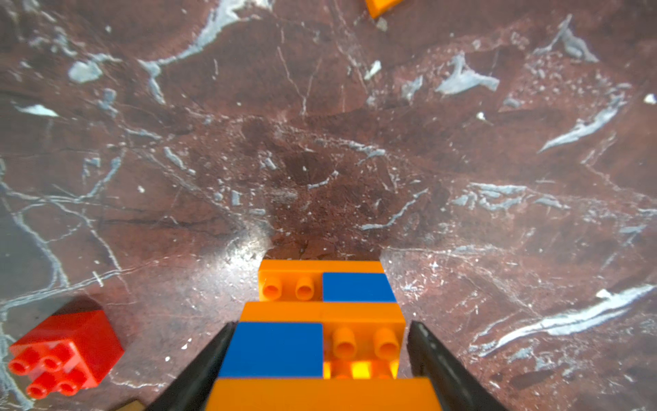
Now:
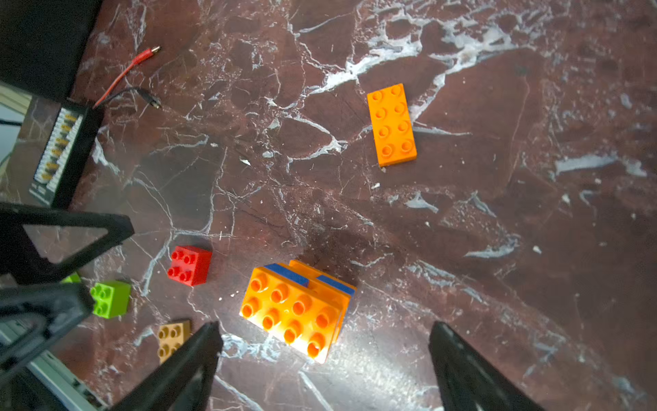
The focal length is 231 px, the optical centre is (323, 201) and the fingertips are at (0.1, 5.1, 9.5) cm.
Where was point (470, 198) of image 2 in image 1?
[556, 36]
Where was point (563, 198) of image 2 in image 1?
out of view
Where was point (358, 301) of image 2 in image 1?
[387, 275]
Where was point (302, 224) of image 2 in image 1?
[250, 200]
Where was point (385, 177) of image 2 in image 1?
[389, 43]
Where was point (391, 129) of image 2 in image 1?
out of view
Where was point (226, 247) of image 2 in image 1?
[124, 291]
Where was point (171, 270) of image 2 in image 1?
[35, 389]
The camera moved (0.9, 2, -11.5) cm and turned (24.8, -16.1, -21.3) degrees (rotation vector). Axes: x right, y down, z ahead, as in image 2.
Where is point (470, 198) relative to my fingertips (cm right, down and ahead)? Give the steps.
In image 1: (556, 36)
Lens distortion: small
Without the rotation = (556, 36) rotated by (-24.8, 16.1, 21.3) degrees = (731, 244)
Parallax in x = 731 − 470 = 261 px
Pixels from centre = 731 − 323 = 408 px
Depth = (focal length × move right − pixels from centre × move ahead) ÷ parallax = (231 × 0.9 − 408 × (-11.5)) ÷ 261 = (207.9 − (-4692)) ÷ 261 = 4899.9 ÷ 261 = 18.8 cm
Right of the camera = (x − centre x) × depth ÷ focal length = (470 − 323) × 18.8 ÷ 231 = 12.0 cm
Down from the camera = (y − centre y) × depth ÷ focal length = (198 − 201) × 18.8 ÷ 231 = -0.2 cm
From the fingertips = (right, down, depth) − fingertips = (12.0, -0.2, 18.8) − (0.1, 5.1, 9.5) = (11.9, -5.3, 9.3) cm
Would the fingertips close on that exact spot? no
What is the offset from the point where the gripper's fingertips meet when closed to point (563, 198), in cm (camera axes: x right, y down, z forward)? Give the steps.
In image 1: out of view, so can't triangulate
Depth ≈ 16.9 cm
Right of the camera = (x − centre x) × depth ÷ focal length = (563 − 323) × 16.9 ÷ 231 = 17.6 cm
Down from the camera = (y − centre y) × depth ÷ focal length = (198 − 201) × 16.9 ÷ 231 = -0.2 cm
From the fingertips = (right, down, depth) − fingertips = (17.6, -0.2, 16.9) − (0.1, 5.1, 9.5) = (17.5, -5.3, 7.4) cm
Would the fingertips close on that exact spot? no
